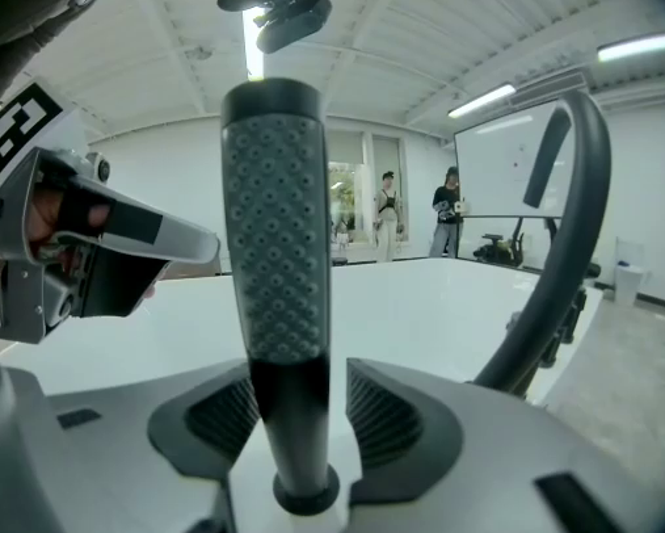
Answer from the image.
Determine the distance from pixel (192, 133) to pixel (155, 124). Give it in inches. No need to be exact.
25 inches

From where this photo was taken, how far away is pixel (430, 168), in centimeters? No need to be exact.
373 centimeters

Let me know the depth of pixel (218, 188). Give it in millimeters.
2595 millimeters

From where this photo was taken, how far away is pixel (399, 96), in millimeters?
2502 millimeters

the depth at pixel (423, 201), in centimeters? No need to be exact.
380 centimeters

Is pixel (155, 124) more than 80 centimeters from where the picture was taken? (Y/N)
Y

